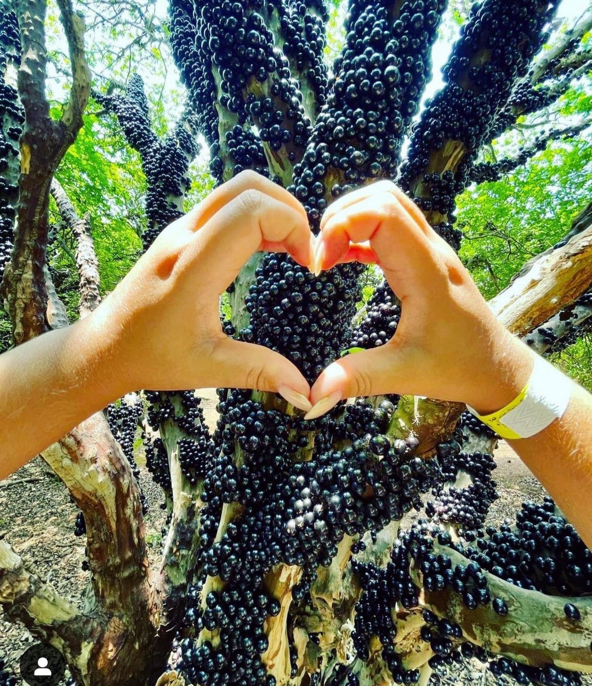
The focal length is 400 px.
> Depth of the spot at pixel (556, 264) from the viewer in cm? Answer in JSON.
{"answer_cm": 28.1}
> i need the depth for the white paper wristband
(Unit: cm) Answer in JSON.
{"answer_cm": 22.7}
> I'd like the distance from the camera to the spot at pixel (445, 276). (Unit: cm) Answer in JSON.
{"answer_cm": 20.4}
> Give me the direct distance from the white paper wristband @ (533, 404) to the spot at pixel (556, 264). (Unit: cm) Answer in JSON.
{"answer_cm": 11.4}
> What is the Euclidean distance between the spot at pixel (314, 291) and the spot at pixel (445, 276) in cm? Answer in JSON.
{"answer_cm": 12.8}
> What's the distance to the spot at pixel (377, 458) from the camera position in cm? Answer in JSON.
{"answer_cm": 30.2}
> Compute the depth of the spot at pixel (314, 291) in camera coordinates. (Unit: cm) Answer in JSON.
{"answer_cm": 31.6}
